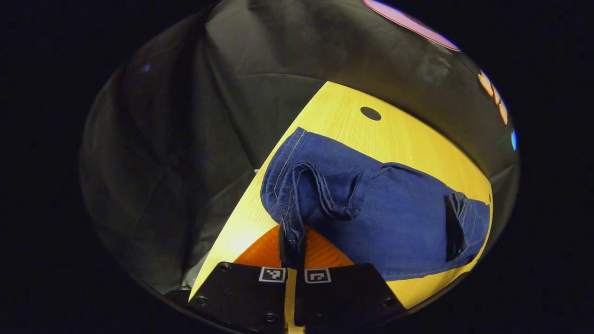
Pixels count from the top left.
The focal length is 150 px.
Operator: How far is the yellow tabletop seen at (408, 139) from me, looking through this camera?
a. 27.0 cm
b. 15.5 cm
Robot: a
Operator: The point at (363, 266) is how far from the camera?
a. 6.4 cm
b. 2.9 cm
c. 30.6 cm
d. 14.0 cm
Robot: a
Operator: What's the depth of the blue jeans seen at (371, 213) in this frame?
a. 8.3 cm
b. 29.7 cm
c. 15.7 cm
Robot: c
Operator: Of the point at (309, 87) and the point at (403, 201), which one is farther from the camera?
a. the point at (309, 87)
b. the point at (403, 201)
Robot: a
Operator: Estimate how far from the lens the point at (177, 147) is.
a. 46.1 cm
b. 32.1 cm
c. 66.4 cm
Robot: b
